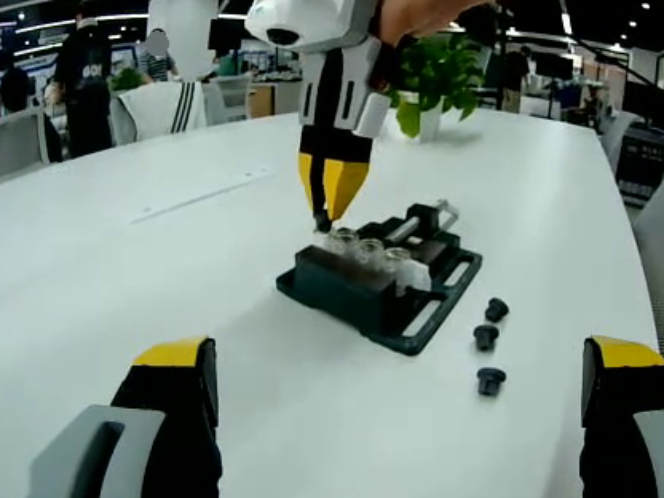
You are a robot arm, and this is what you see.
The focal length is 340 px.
Now determine: pixel <364, 171> or pixel <136, 122>, which is farther from the camera? Farther: pixel <136, 122>
is pixel <240, 82> behind the dark vise at <414, 305> depth-wise
Reply YES or NO. YES
How far from the dark vise at <414, 305> is pixel <541, 455>, in inches? Close to 6 inches.
Which is nearer in depth, pixel <541, 455> or pixel <367, 157>? The closer one is pixel <541, 455>.
I want to know how far pixel <426, 423> is from the camera. (Unit: inches) 7 inches from the camera.
Please report the distance between the lens and pixel <543, 452>. (Unit: inches) Depth: 5 inches.
Distance of pixel <136, 122> relative to pixel <543, 452>, in inches? Somewhere around 46 inches.
Distance from pixel <240, 82> to pixel <426, 423>, in inches? approx 134 inches
